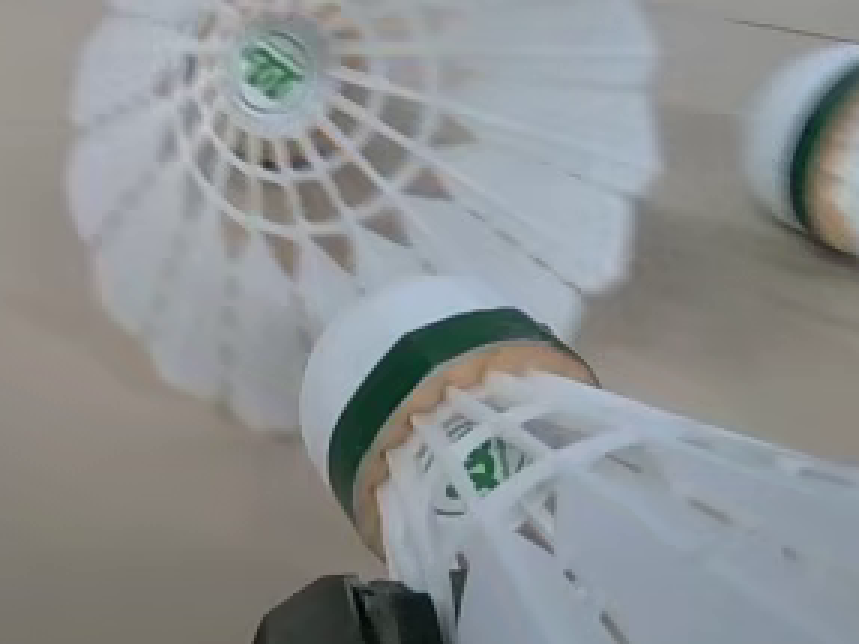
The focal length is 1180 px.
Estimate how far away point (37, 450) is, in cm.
15.2
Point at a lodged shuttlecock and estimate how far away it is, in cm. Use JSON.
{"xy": [369, 64], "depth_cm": 15.0}
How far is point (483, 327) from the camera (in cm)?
11.1
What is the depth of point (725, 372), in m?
0.16
